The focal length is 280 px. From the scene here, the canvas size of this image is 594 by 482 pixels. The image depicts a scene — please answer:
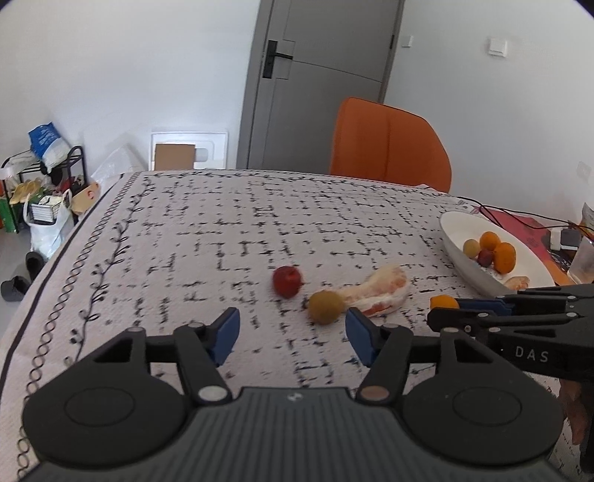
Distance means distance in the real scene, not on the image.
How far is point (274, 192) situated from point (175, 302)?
0.236 meters

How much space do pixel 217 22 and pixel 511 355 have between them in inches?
67.27

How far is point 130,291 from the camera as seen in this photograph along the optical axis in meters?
0.190

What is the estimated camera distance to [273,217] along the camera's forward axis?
327mm

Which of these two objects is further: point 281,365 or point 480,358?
point 281,365

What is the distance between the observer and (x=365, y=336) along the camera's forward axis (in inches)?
4.24

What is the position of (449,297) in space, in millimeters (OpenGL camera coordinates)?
(122, -40, -191)

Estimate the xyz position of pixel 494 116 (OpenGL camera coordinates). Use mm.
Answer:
(828, 545, -826)

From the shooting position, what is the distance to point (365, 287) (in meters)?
0.230

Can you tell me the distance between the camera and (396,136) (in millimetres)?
787

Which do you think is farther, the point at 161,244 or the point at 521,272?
the point at 521,272

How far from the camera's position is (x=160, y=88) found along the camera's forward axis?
1.233 meters

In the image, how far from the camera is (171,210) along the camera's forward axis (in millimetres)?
306

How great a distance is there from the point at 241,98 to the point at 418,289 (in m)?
1.509

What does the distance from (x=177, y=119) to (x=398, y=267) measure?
1547 mm

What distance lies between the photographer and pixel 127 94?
1.185m

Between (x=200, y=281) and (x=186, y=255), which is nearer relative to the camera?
(x=200, y=281)

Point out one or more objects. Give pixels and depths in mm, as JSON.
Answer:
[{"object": "orange chair", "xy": [386, 140], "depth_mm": 778}, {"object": "red fruit", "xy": [287, 280], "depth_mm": 210}, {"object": "brown fruit", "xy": [326, 307], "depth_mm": 201}]
